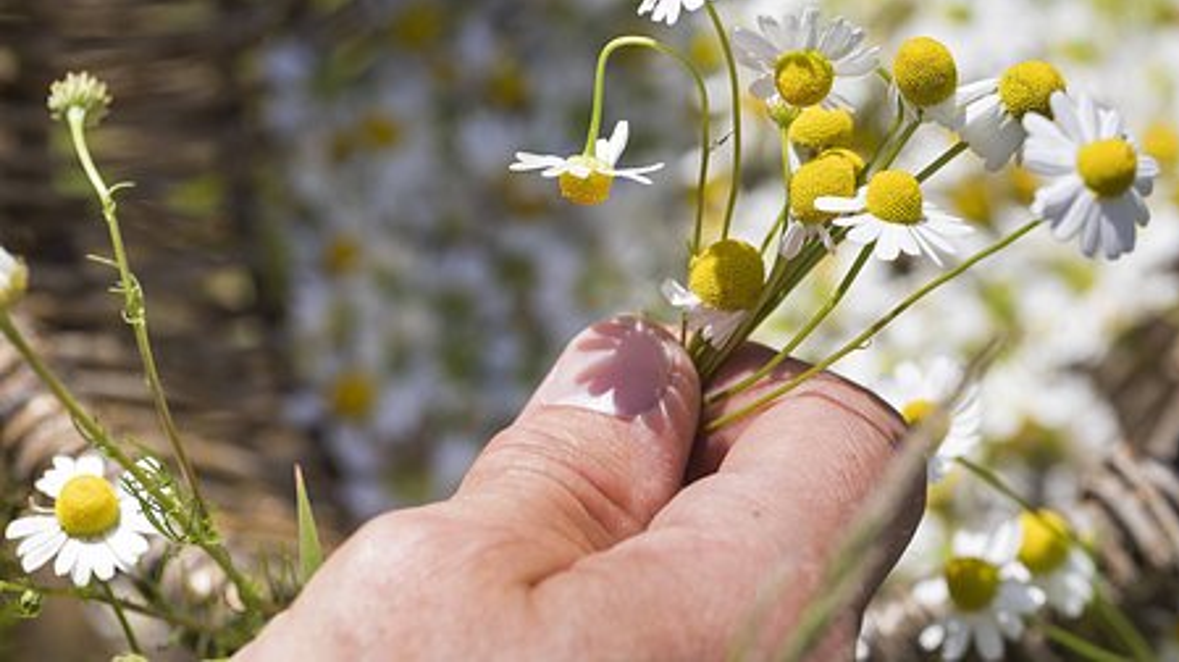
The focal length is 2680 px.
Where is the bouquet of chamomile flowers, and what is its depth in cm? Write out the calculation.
Location: (836, 161)
Opposite edges: (515, 156), (1151, 193)
Apparent size = sqrt((1151 - 515)^2 + (193 - 156)^2) = 637 px
Actual size ≈ 8.8 cm
Depth = focal length * actual size / apparent size = 2680 * 8.8 / 637 = 37.0 cm
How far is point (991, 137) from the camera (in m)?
0.371
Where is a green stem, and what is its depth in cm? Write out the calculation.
Location: (148, 371)
Opposite edges: (69, 109), (253, 608)
Apparent size = sqrt((253 - 69)^2 + (608 - 109)^2) = 532 px
Actual size ≈ 7.4 cm
Depth = focal length * actual size / apparent size = 2680 * 7.4 / 532 = 37.3 cm
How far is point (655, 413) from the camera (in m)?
0.379
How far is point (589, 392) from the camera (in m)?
0.382
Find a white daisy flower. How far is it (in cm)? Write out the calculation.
Location: (1088, 174)
Opposite edges: (1056, 93), (1122, 253)
Apparent size = sqrt((1122 - 1056)^2 + (253 - 93)^2) = 173 px
Actual size ≈ 2.3 cm
Depth = focal length * actual size / apparent size = 2680 * 2.3 / 173 = 35.6 cm
